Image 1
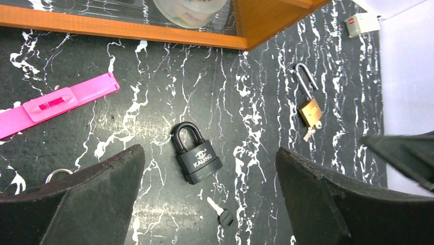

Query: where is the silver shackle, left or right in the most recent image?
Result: right
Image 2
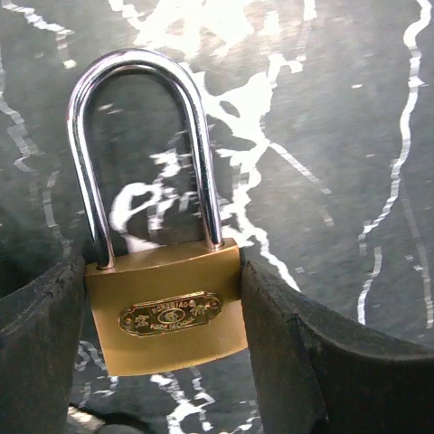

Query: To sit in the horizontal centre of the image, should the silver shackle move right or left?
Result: right
